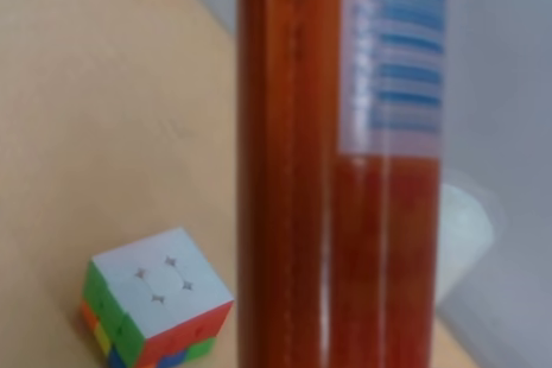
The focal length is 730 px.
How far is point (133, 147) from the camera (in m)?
0.517
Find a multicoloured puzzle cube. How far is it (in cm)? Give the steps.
Position in the image: (156, 303)
Edge pixels: (89, 328), (220, 278)
Apparent size = sqrt((220 - 89)^2 + (328 - 278)^2) = 140 px
True size: about 7.9 cm
Distance from the camera = focal length * true size / apparent size = 730 * 7.9 / 140 = 41.2 cm
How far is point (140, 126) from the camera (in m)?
0.532
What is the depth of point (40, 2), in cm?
56.4
